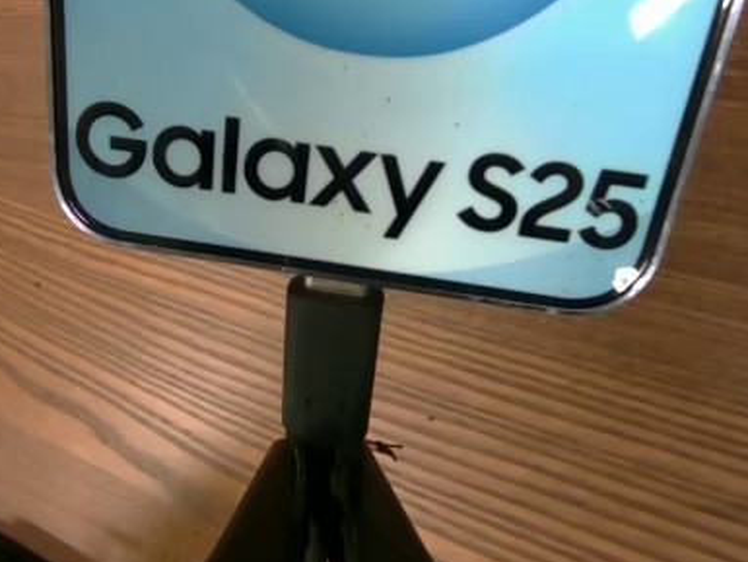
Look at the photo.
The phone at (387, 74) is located 61 mm from the end effector's fingertips.
